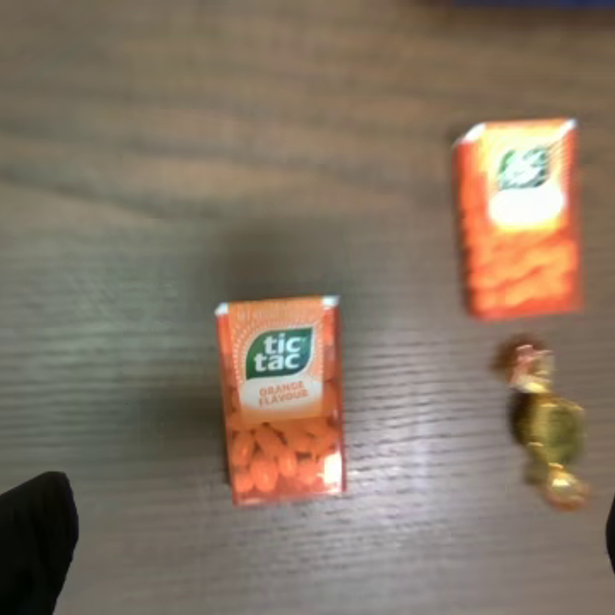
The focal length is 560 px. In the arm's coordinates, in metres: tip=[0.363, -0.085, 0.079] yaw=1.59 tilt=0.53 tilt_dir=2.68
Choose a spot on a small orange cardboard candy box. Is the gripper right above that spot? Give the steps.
Small orange cardboard candy box: at (279, 333)
Going straight down, the gripper lands at: (281, 423)
Offset right in the image ≈ 0.000 m
Offset up in the image ≈ 0.027 m
Image right, in the arm's axes = (cos(yaw), sin(yaw)) = (cos(1.59), sin(1.59)) = (-0.019, 1.000)
Image up, in the arm's axes = (-sin(yaw), cos(yaw)) = (-1.000, -0.019)
Move = offset right × image right + offset up × image up = 0.000 × (-0.019, 1.000) + 0.027 × (-1.000, -0.019) = (-0.027, -0.001) m
Target = tip + move = (0.363, -0.085) + (-0.027, -0.001) = (0.336, -0.086) m
Distance to move = √((-0.027)² + (-0.001)²) = 0.027 m
Lined up (within 0.02 m)? 0.027 ≥ 0.02, so no
